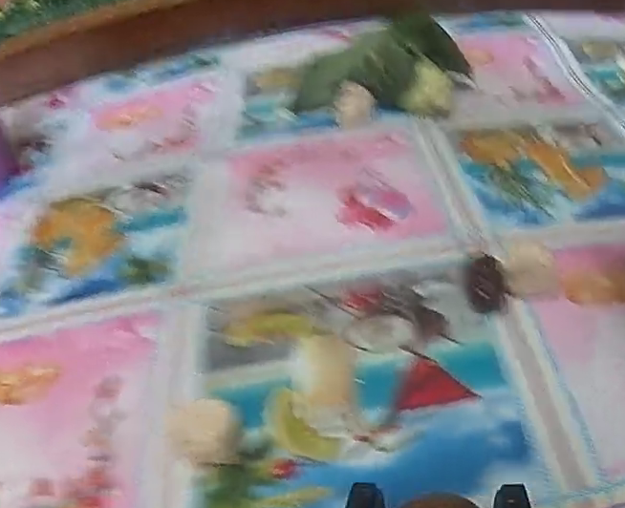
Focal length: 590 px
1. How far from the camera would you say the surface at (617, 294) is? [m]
0.240 m
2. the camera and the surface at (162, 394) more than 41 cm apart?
No
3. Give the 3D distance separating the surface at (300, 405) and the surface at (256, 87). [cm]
33.9 cm
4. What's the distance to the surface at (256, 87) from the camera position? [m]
0.492 m
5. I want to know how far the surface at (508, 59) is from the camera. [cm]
47.4 cm
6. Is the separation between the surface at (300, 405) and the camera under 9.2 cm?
No
